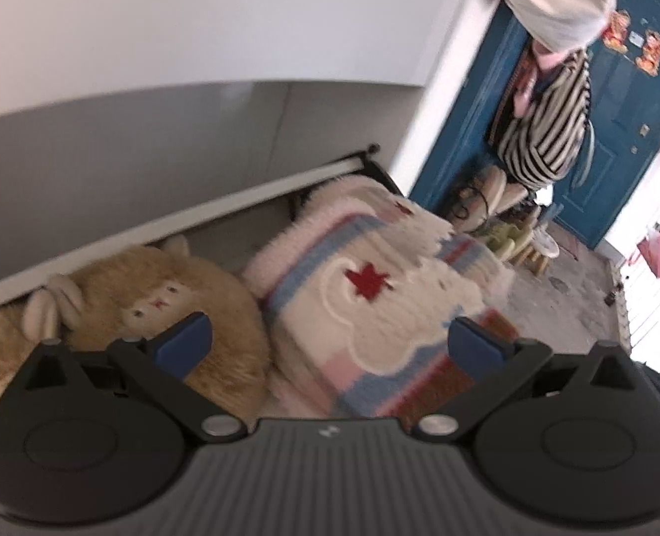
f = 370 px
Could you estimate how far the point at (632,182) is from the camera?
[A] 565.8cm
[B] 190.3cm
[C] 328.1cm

B

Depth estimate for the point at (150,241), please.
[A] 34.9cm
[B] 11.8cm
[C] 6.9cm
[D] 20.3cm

D

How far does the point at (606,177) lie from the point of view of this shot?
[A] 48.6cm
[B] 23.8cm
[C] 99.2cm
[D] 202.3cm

D

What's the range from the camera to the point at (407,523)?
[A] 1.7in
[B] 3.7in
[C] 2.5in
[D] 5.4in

A

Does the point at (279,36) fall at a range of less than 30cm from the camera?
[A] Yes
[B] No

A

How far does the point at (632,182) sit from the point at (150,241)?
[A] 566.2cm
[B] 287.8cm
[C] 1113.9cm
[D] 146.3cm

B

